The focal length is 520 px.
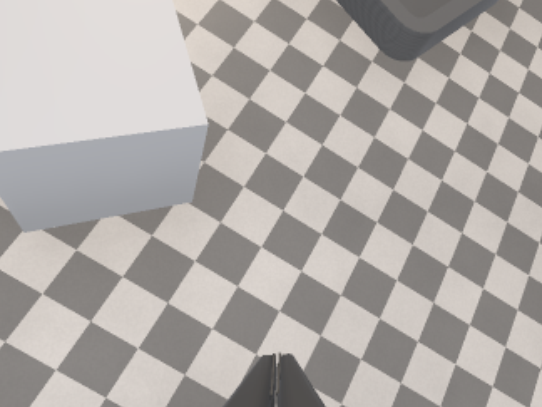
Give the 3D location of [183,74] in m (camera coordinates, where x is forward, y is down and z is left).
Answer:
(0.117, -0.028, 0.019)

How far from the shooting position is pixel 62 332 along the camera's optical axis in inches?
5.22

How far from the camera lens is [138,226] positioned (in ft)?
0.483

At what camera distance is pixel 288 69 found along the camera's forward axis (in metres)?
0.179

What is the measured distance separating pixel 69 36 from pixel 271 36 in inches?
3.31

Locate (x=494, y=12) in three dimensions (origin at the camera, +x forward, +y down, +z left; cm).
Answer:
(21.4, -7.9, -9.3)

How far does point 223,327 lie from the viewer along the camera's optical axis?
0.142 meters

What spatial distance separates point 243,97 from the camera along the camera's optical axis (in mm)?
171

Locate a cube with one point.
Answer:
[76,86]

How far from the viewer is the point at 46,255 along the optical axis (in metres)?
0.139

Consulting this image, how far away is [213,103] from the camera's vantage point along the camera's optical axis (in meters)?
0.168

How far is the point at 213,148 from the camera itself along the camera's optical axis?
16.2 cm
